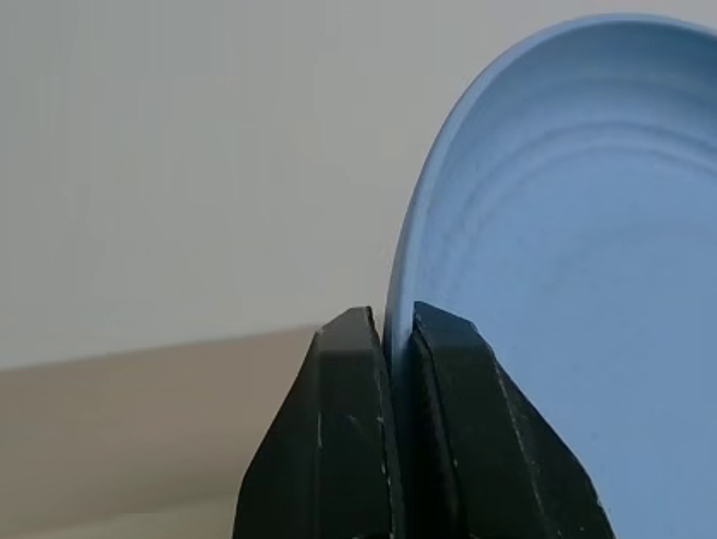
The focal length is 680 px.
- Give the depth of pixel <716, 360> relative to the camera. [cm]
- 15.4cm
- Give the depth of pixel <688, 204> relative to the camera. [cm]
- 17.1cm
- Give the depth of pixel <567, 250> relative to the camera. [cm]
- 14.8cm
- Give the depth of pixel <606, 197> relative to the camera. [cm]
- 15.9cm
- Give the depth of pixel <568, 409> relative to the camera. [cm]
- 13.0cm
